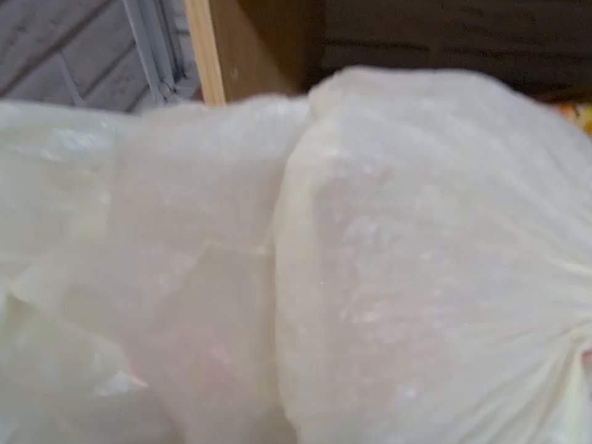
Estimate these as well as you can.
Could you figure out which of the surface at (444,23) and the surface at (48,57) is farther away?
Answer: the surface at (444,23)
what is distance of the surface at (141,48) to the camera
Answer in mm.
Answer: around 471 mm
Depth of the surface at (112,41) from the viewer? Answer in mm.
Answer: around 425 mm
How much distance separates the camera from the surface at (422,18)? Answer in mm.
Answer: around 412 mm
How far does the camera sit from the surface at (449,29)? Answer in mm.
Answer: around 412 mm
